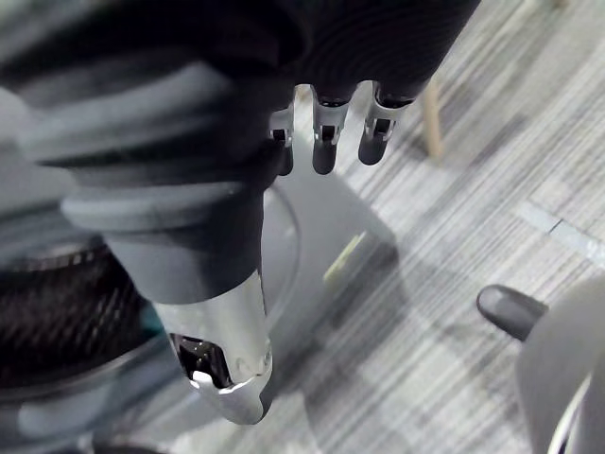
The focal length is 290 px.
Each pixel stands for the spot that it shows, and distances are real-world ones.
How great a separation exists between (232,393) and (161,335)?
0.36m

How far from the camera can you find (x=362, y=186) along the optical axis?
0.66m

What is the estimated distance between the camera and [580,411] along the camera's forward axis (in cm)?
16.5

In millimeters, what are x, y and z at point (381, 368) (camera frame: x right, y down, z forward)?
(174, 261, 570)

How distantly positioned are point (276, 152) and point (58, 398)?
44.5cm

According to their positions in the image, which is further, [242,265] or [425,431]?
[425,431]

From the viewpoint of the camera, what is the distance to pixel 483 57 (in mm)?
592

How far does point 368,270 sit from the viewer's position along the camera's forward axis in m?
0.62

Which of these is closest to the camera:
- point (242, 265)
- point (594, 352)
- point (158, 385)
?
point (242, 265)

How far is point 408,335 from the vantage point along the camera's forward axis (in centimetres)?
55.9

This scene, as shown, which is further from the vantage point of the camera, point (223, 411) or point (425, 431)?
point (425, 431)

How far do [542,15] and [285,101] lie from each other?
32.08 inches

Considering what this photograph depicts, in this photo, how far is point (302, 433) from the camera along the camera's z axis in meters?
0.62

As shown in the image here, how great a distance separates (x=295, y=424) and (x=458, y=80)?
82.0cm

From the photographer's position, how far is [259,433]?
2.184 feet

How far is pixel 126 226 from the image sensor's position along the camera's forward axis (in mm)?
54

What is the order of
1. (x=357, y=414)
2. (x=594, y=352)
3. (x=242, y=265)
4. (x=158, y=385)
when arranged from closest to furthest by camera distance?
(x=242, y=265), (x=594, y=352), (x=158, y=385), (x=357, y=414)

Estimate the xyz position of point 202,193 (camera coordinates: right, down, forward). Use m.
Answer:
(-0.017, -0.008, 0.052)

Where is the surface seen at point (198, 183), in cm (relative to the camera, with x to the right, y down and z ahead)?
(-1.7, -1.0, 5.2)

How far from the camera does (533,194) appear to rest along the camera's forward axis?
50.9 centimetres

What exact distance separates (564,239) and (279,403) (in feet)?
2.12

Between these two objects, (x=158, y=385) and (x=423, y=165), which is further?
(x=423, y=165)

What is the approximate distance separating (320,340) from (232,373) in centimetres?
60.2
